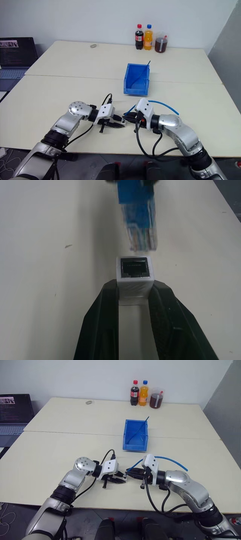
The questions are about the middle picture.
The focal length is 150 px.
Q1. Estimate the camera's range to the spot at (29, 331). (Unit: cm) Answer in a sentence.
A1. From the lens, the spot at (29, 331) is about 10 centimeters away.

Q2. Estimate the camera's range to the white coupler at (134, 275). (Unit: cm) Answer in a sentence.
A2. From the lens, the white coupler at (134, 275) is about 8 centimeters away.

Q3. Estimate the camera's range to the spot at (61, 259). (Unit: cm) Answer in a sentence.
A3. From the lens, the spot at (61, 259) is about 13 centimeters away.

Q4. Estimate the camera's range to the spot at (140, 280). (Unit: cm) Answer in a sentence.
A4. From the lens, the spot at (140, 280) is about 8 centimeters away.

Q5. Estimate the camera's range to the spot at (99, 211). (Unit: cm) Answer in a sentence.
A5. From the lens, the spot at (99, 211) is about 16 centimeters away.

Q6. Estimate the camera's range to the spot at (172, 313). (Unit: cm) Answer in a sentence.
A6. From the lens, the spot at (172, 313) is about 6 centimeters away.

